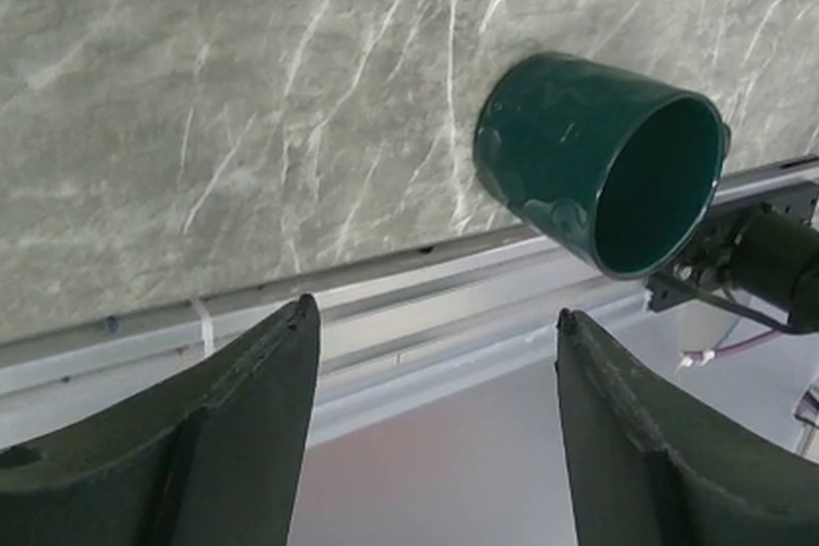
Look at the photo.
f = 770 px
(1) Is the dark teal mug located at the right of the gripper, in this picture?
a: Yes
b: No
Solution: a
(2) Determine if the end effector, advanced 7 cm along its pointing direction, would still be short of the dark teal mug.
a: No
b: Yes
Solution: b
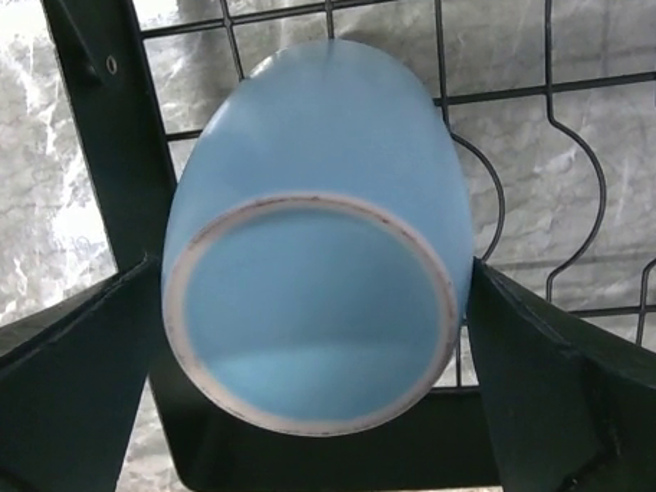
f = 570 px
(3) Is the flat black frame bar at (95, 52) located at the right of the gripper, in this picture?
a: Yes
b: No
Solution: b
(4) Determine if the end effector, advanced 4 cm along its pointing direction, would still be short of the flat black frame bar at (95, 52).
a: No
b: Yes
Solution: b
